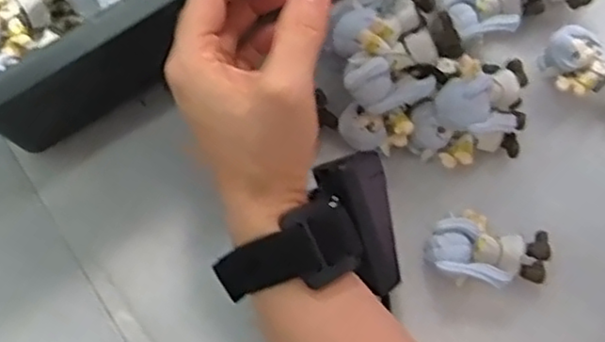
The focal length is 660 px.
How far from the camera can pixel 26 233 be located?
14.84 inches

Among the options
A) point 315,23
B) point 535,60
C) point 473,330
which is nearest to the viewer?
point 315,23

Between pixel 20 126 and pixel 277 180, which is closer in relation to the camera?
pixel 277 180

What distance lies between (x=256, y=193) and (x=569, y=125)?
0.201 meters

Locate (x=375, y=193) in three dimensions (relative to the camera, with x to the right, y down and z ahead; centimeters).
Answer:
(3.7, 1.1, 33.4)

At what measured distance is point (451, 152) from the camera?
14.32 inches

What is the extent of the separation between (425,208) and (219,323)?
0.427 ft

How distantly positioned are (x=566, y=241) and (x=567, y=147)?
5.3cm

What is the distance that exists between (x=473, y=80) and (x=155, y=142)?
0.587 ft

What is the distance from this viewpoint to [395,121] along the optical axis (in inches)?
14.04

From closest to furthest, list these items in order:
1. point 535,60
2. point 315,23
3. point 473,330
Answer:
point 315,23
point 473,330
point 535,60

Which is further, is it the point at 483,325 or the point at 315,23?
the point at 483,325

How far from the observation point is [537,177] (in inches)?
14.72

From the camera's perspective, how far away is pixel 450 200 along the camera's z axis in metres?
0.373

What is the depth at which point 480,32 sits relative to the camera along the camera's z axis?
0.382 meters

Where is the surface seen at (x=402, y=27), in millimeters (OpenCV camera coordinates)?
(54, -78, 362)

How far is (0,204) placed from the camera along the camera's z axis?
0.382 m

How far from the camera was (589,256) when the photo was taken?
14.37 inches

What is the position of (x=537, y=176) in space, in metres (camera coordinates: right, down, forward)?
(0.132, 0.003, 0.374)

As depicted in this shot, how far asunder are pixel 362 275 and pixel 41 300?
18.0 cm

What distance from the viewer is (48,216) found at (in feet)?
1.244

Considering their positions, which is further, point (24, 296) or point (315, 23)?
point (24, 296)

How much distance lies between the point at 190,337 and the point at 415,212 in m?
0.141
